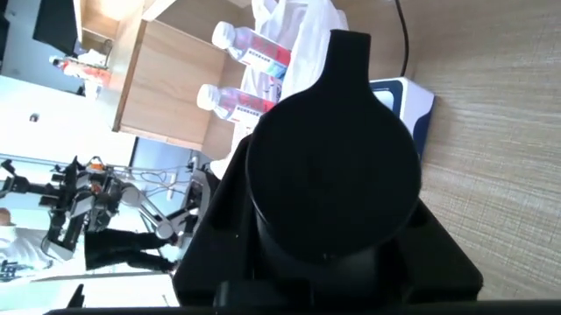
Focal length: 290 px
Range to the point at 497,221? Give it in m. 0.280
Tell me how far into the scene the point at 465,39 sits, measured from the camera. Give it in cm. 32.9
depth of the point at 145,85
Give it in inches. 32.3
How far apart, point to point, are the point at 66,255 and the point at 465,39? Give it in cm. 191.7
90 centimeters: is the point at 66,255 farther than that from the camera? yes
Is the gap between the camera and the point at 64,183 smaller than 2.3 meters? yes
